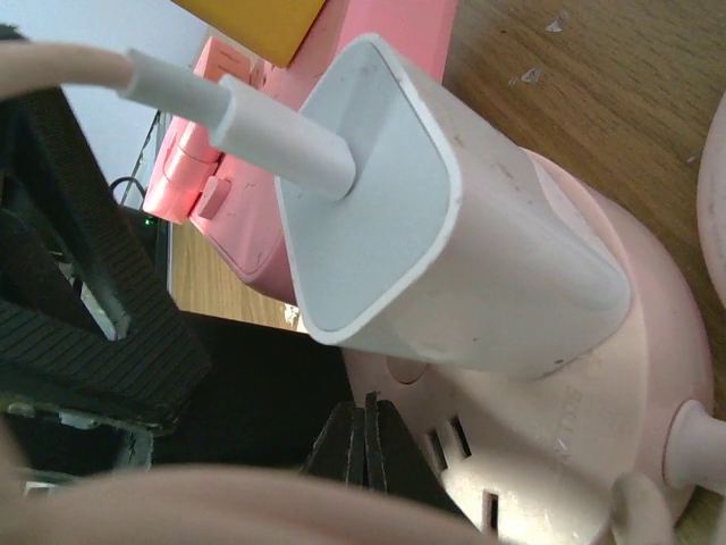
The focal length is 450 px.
Point (636, 65) is at a depth of 4.1 inches.
The vector from point (442, 374) to point (431, 251) has a length of 2.1 inches.
The real-world distance between point (23, 153) and point (617, 324) is approximately 4.4 inches.
Measured from the camera, point (652, 143) sits behind point (431, 251) by 1.8 inches.
The vector from point (652, 143) to point (185, 410) has a length of 4.3 inches.
The range from the camera to point (23, 153) is 3.3 inches.
